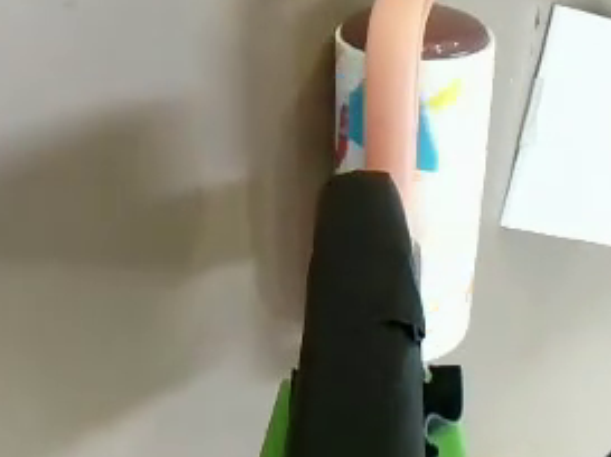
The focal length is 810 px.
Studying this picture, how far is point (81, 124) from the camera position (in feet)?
0.557

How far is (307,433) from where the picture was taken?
104mm

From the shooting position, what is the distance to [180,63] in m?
0.186

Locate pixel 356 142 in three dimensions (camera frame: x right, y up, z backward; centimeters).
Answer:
(1.3, 2.2, -21.0)

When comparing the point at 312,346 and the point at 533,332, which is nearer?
the point at 312,346

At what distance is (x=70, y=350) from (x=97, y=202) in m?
0.038

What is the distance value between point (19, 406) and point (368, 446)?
0.370ft

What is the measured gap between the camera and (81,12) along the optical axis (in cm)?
15.9

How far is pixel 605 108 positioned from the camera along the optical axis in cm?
34.2

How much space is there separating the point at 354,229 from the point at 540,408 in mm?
427

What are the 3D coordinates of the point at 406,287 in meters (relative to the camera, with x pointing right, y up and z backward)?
(0.017, -0.010, -0.134)

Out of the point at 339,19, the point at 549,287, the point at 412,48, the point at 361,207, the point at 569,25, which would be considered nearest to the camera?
the point at 361,207

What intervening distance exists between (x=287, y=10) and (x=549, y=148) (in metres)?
0.182

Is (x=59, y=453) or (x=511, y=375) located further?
(x=511, y=375)

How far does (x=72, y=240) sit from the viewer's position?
0.588 ft

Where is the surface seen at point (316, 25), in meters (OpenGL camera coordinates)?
(0.003, 0.056, -0.218)

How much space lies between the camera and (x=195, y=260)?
0.213 m

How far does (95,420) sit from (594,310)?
43.0 cm

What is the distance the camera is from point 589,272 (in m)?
0.505

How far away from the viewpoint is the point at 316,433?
10.3cm

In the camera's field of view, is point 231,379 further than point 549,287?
No

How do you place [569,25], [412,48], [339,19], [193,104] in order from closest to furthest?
[412,48] → [193,104] → [339,19] → [569,25]

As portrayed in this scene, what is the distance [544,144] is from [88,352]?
0.230 meters
